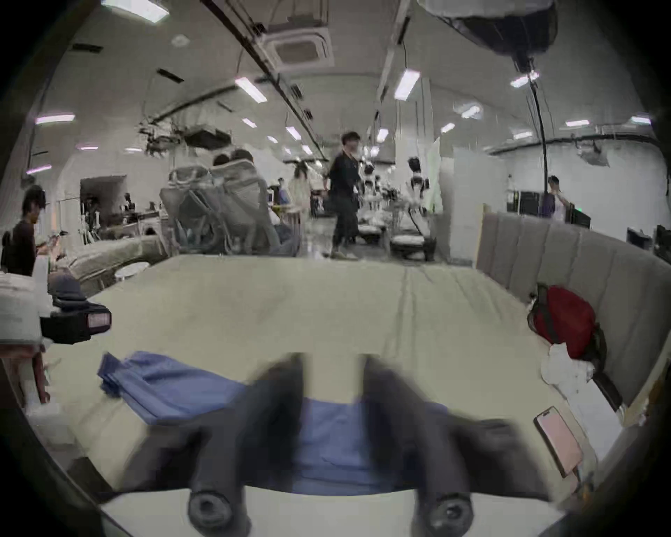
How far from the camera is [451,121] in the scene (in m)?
5.022

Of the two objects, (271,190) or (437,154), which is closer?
(271,190)

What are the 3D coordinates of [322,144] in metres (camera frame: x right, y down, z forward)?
(-0.518, -4.934, 6.928)

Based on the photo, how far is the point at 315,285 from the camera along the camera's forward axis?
75.5 centimetres

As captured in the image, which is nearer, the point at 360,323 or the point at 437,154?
the point at 360,323

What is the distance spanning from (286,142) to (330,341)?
806.7 cm

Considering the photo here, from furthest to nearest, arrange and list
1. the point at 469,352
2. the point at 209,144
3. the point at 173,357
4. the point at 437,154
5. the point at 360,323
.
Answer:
1. the point at 209,144
2. the point at 437,154
3. the point at 360,323
4. the point at 469,352
5. the point at 173,357

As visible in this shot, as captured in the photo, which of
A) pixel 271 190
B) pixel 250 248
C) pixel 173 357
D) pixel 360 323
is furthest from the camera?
pixel 271 190

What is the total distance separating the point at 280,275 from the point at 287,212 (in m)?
0.648

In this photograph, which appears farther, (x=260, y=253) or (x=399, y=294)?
(x=260, y=253)

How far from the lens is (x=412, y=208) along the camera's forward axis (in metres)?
2.737

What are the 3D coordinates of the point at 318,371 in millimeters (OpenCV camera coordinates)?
(-32, 201, 356)

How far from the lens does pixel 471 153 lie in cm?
217.2

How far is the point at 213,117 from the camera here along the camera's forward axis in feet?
16.324

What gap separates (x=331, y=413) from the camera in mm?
260

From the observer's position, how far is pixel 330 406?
274mm

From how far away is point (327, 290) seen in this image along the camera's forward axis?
708mm

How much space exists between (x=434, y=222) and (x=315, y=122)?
6.376 meters

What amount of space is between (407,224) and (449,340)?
361.8 cm

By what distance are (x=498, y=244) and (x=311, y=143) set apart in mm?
7866

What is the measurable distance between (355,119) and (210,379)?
8.451 metres

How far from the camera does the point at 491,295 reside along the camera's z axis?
0.651 m

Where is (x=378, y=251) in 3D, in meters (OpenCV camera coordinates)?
(0.716, -0.285, 3.239)
